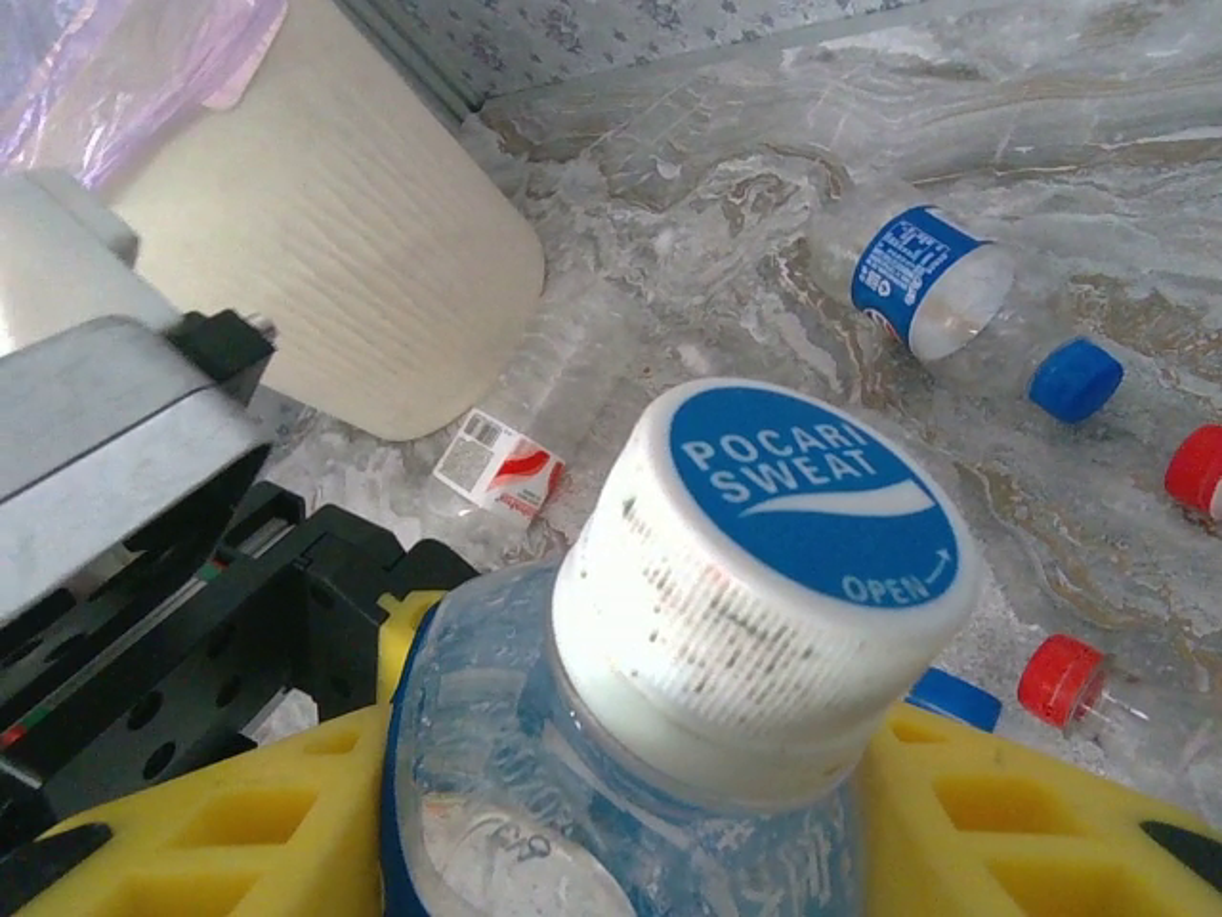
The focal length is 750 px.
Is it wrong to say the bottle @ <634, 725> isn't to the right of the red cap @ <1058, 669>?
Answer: no
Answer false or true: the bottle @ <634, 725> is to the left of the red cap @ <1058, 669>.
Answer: true
